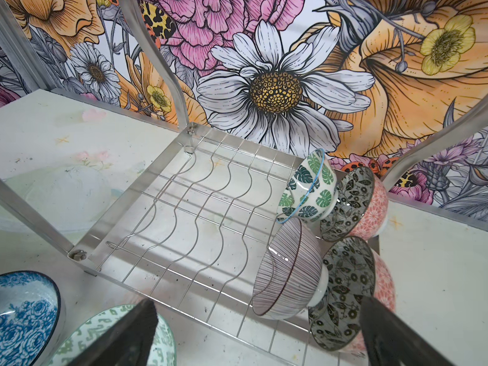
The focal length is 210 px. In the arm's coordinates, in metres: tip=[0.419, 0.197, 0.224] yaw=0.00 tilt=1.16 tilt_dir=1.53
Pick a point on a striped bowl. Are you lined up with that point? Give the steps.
Striped bowl: at (294, 281)
Where the gripper would land if it went straight down: (240, 351)
Error right in the picture ≈ 0.044 m
Error up in the picture ≈ 0.042 m
Picture right, in the arm's axes = (cos(yaw), sin(yaw)) = (cos(0.00), sin(0.00)) = (1.000, 0.000)
Picture up, in the arm's axes = (-sin(yaw), cos(yaw)) = (0.000, 1.000)
Move = error right × picture right + error up × picture up = 0.044 × (1.000, 0.000) + 0.042 × (0.000, 1.000) = (0.044, 0.042) m
Goal = tip + move = (0.419, 0.197) + (0.044, 0.042) = (0.463, 0.239) m
Distance to move = √(0.044² + 0.042²) = 0.061 m
Lined up (within 0.02 m)? 0.061 ≥ 0.02, so no
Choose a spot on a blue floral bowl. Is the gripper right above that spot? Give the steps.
Blue floral bowl: at (12, 304)
Where the gripper would land if it went straight down: (240, 351)
Error right in the picture ≈ -0.274 m
Error up in the picture ≈ 0.041 m
Picture right, in the arm's axes = (cos(yaw), sin(yaw)) = (cos(0.00), sin(0.00)) = (1.000, 0.000)
Picture up, in the arm's axes = (-sin(yaw), cos(yaw)) = (0.000, 1.000)
Move = error right × picture right + error up × picture up = -0.274 × (1.000, 0.000) + 0.041 × (0.000, 1.000) = (-0.274, 0.041) m
Goal = tip + move = (0.419, 0.197) + (-0.274, 0.041) = (0.145, 0.238) m
Distance to move = √((-0.274)² + 0.041²) = 0.277 m
Lined up (within 0.02 m)? 0.277 ≥ 0.02, so no
